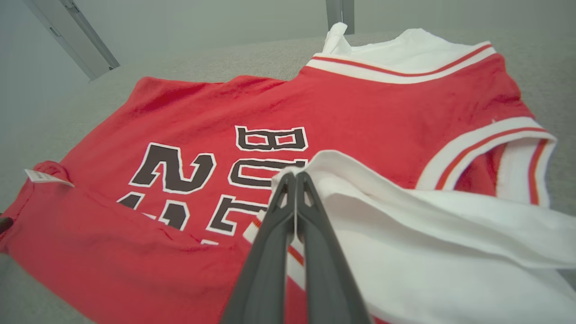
Query: For this image, determine the depth of the point at 517,35. I need it in millimetres. Tell me briefly.
Result: The range from the camera to the point at 517,35 is 230 millimeters.
Query: For this image, determine the depth of the point at 494,33. I need it in millimetres. Tell me briefly.
Result: The range from the camera to the point at 494,33 is 244 millimeters.
Query: For this image, determine the depth of the point at 467,310. I need it in millimetres. Tell me briefly.
Result: The range from the camera to the point at 467,310 is 77 millimeters.
Query: For this image, determine the depth of the point at 50,232. I need it in millimetres. Tell me briefly.
Result: The range from the camera to the point at 50,232 is 169 millimeters.
Query: For this image, determine the depth of the point at 180,210. I need it in millimetres. Tell me briefly.
Result: The range from the camera to the point at 180,210 is 159 millimeters.
Query: For this image, determine the depth of the point at 236,31. I need it in millimetres. Tell me briefly.
Result: The range from the camera to the point at 236,31 is 711 millimeters.
Query: Need depth of the point at 96,200 from the camera. I need it in millimetres. Tell me briefly.
Result: Looking through the camera, the point at 96,200 is about 180 millimeters away.
Query: what's the real distance the point at 517,35 to the point at 467,310
I need it in millimetres. Tell me briefly.
Result: The Euclidean distance from the point at 517,35 to the point at 467,310 measures 308 millimeters.
